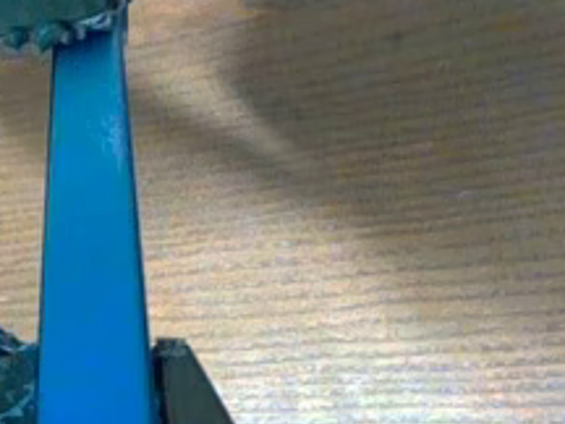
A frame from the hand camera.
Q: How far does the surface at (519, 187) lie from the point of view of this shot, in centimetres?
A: Approximately 25.7 cm.
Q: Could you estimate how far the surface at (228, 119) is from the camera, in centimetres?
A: Estimated at 27.8 cm.
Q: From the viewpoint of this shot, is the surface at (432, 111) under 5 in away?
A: No
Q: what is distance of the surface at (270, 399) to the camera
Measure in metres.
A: Somewhere near 0.258 m.
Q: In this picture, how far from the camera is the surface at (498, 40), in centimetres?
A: Close to 26.6 cm.
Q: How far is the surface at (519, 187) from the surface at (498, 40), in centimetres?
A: 4.4 cm
